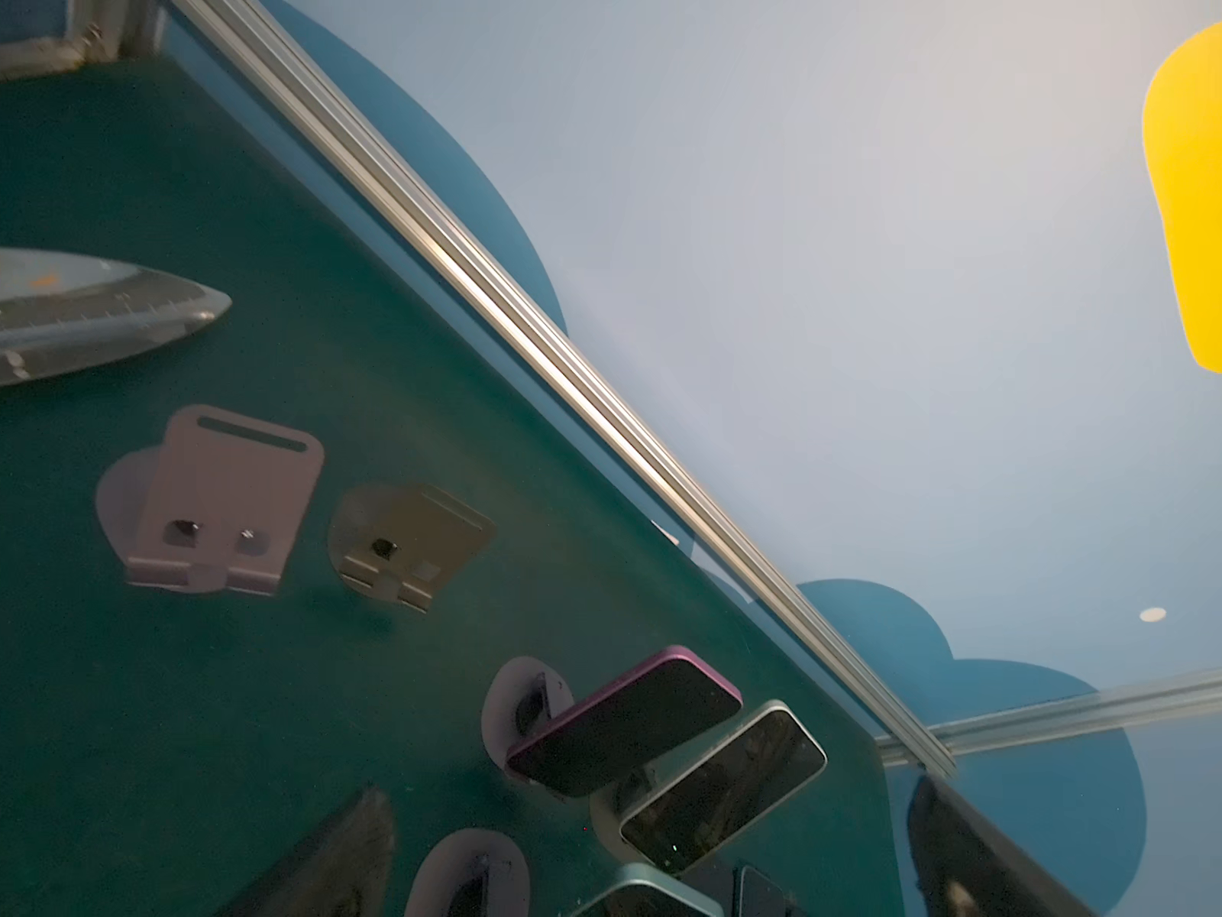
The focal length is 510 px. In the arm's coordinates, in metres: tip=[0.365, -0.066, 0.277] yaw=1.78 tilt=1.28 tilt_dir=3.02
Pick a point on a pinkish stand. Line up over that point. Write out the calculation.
Pinkish stand: at (220, 501)
Spot straight below the gripper: (215, 896)
Error right in the picture ≈ -0.074 m
Error up in the picture ≈ 0.135 m
Picture right, in the arm's axes = (cos(yaw), sin(yaw)) = (cos(1.78), sin(1.78)) = (-0.208, 0.978)
Picture up, in the arm's axes = (-sin(yaw), cos(yaw)) = (-0.978, -0.208)
Move = error right × picture right + error up × picture up = -0.074 × (-0.208, 0.978) + 0.135 × (-0.978, -0.208) = (-0.117, -0.100) m
Target = tip + move = (0.365, -0.066) + (-0.117, -0.100) = (0.248, -0.166) m
Distance to move = √((-0.117)² + (-0.100)²) = 0.154 m
Lined up before moving (within 0.02 m)? 0.154 ≥ 0.02, so no
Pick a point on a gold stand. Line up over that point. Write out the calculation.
Gold stand: at (411, 543)
Spot straight below the gripper: (215, 896)
Error right in the picture ≈ 0.013 m
Error up in the picture ≈ 0.155 m
Picture right, in the arm's axes = (cos(yaw), sin(yaw)) = (cos(1.78), sin(1.78)) = (-0.208, 0.978)
Picture up, in the arm's axes = (-sin(yaw), cos(yaw)) = (-0.978, -0.208)
Move = error right × picture right + error up × picture up = 0.013 × (-0.208, 0.978) + 0.155 × (-0.978, -0.208) = (-0.154, -0.020) m
Target = tip + move = (0.365, -0.066) + (-0.154, -0.020) = (0.211, -0.086) m
Distance to move = √((-0.154)² + (-0.020)²) = 0.155 m
Lined up before moving (within 0.02 m)? 0.155 ≥ 0.02, so no
